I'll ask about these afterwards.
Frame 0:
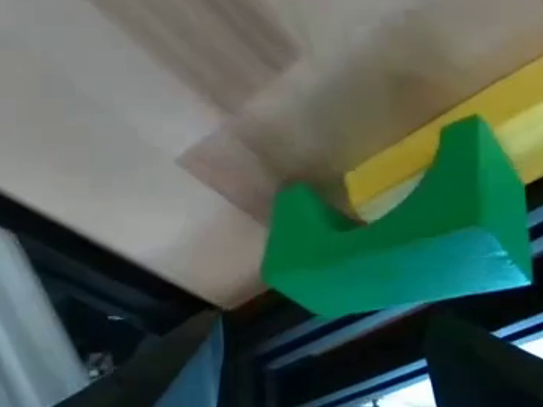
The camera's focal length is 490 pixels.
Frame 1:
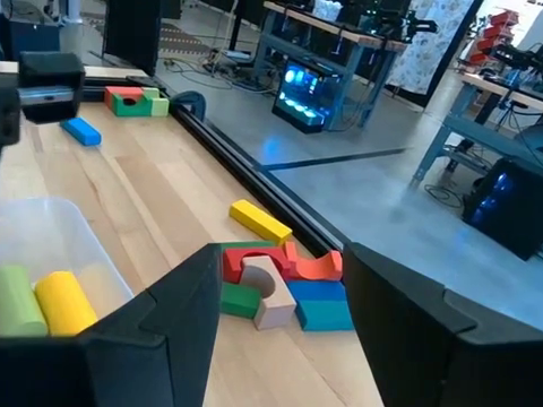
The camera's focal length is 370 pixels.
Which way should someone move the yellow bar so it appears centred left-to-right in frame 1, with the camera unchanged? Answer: right
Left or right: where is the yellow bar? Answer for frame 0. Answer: right
